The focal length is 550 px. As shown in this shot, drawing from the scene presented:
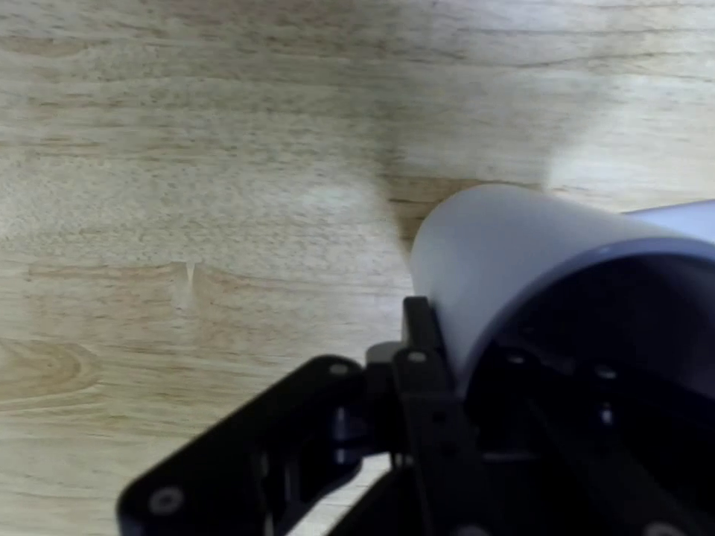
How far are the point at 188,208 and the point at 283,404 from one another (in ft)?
0.592

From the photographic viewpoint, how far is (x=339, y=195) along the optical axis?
0.863ft

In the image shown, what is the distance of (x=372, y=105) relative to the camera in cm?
24.8

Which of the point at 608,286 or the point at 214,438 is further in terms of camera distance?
the point at 608,286

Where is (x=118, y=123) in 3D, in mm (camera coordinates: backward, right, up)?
(-251, -111, 67)

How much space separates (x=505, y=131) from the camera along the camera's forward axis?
9.94 inches

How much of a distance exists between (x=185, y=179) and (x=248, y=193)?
0.031m

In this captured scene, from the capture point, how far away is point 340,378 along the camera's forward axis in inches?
4.61

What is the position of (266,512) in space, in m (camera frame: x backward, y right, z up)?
(-0.090, -0.015, -0.040)

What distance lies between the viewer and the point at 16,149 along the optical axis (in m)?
0.255

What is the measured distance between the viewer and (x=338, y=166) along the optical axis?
10.16 inches

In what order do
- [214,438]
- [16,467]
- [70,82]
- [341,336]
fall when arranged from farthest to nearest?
[16,467], [341,336], [70,82], [214,438]

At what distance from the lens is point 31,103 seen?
0.248 metres

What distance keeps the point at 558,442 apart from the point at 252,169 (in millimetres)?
201

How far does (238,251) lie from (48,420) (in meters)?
0.157

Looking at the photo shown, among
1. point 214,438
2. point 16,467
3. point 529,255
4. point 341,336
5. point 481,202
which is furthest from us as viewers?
point 16,467

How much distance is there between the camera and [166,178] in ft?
0.853

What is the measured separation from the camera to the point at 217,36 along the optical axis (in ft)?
0.781

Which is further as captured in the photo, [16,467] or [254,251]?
[16,467]

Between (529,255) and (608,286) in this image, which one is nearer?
(529,255)

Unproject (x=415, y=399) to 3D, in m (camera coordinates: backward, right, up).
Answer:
(-0.105, 0.011, -0.025)

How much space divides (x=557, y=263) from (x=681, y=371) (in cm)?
8.4

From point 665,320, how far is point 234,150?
0.621 ft
